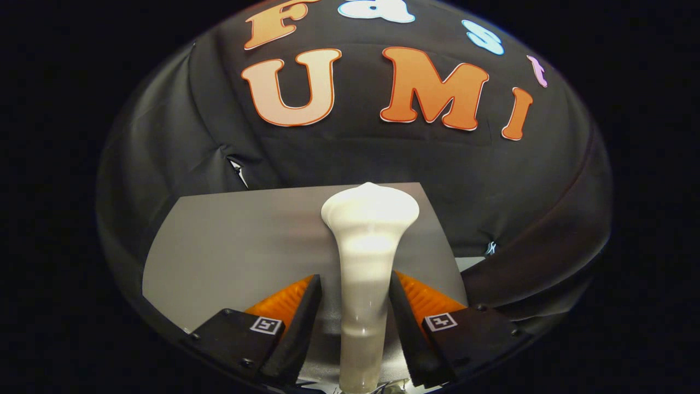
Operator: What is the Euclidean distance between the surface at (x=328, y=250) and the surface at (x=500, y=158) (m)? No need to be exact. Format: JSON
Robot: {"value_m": 0.70}
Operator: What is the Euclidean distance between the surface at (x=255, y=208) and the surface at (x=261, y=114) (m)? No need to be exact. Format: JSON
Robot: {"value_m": 0.56}
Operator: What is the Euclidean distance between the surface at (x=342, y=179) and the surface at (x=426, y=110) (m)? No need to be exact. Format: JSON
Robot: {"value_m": 0.43}
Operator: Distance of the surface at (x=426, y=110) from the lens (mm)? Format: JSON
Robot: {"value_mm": 439}
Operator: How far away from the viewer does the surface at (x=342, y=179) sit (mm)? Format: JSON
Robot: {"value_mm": 692}
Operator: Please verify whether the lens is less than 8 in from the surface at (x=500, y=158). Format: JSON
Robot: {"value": false}
